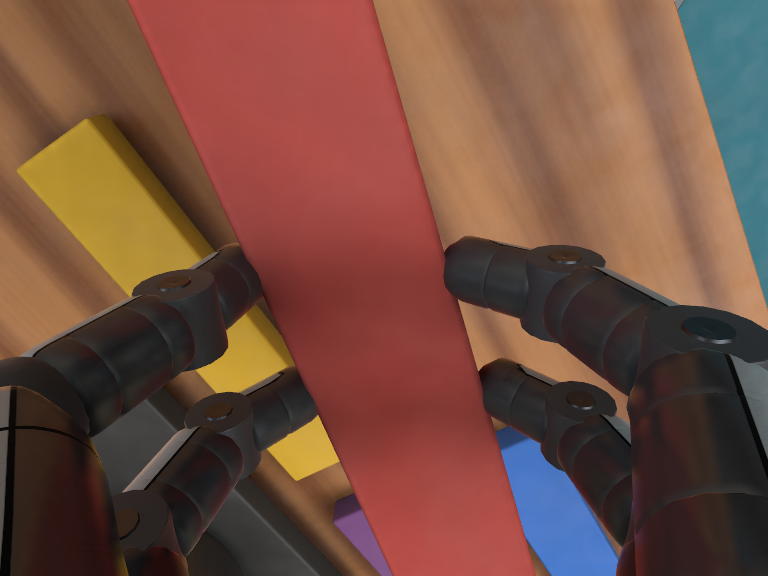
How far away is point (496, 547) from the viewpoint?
15.8cm

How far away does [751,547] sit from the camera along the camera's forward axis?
0.044 m

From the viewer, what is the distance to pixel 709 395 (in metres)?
0.062

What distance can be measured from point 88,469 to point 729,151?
1.244 meters

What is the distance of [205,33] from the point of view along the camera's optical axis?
9.8cm

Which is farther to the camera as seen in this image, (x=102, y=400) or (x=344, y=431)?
(x=344, y=431)

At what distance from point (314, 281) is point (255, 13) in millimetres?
57

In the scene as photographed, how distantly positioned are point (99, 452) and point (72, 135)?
0.174 meters

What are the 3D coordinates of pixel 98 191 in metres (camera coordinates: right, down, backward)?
(-0.130, -0.044, -0.231)

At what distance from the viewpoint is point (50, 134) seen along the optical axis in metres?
0.237

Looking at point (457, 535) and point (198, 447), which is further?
point (457, 535)

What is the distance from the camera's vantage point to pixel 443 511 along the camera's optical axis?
0.152 meters

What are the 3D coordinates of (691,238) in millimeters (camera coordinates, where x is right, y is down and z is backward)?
(156, -25, -258)

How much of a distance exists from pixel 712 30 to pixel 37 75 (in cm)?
109.9

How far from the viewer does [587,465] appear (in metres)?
0.108

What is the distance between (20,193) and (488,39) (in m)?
0.234

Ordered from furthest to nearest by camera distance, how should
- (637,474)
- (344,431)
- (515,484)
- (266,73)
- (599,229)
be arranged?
1. (515,484)
2. (599,229)
3. (344,431)
4. (266,73)
5. (637,474)

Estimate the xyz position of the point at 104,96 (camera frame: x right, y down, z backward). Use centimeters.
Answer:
(-12.7, -8.7, -23.0)

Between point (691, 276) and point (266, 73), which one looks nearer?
point (266, 73)

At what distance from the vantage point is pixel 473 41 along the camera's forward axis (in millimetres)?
220

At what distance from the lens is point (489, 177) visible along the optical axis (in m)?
0.245

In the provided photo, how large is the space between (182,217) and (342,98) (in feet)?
0.560

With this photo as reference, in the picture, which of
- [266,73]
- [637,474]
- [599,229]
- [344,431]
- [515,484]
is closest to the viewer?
[637,474]
